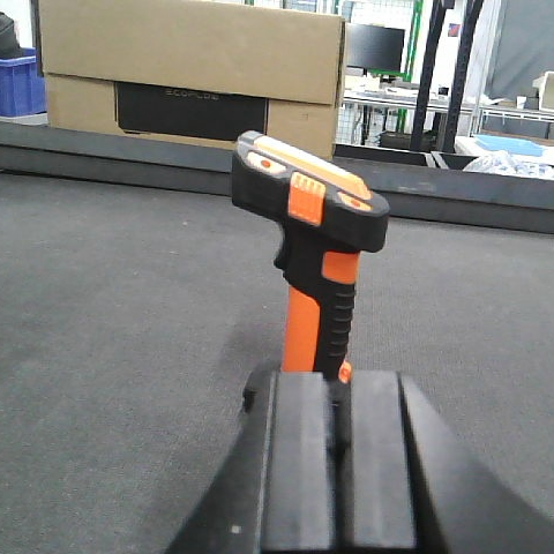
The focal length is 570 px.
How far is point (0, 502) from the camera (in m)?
0.30
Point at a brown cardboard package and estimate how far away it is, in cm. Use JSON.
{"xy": [268, 62], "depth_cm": 91.6}
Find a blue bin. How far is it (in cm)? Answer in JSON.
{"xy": [4, 87], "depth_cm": 162.1}
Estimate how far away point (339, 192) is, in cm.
33.2
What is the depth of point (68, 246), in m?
0.67
